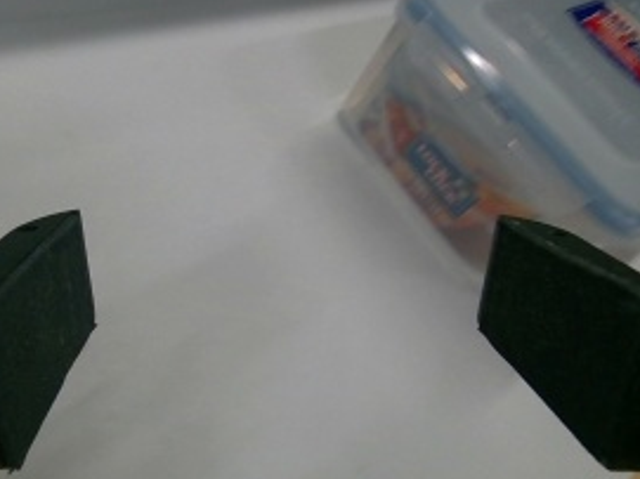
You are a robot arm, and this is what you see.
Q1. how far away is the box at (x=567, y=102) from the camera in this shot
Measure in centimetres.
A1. About 19.5 centimetres

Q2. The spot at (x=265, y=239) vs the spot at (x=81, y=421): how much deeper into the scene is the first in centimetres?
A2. About 6.2 centimetres

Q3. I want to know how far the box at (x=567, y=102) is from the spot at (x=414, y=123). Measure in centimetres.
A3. About 5.4 centimetres

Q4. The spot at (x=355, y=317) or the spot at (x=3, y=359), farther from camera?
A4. The spot at (x=355, y=317)

